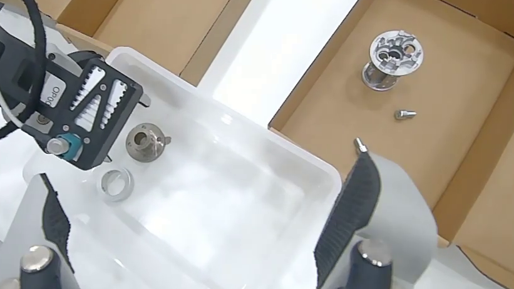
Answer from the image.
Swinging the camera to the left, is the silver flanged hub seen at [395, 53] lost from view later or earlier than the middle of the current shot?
Earlier

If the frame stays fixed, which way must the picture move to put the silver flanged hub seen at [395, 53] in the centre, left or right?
Left

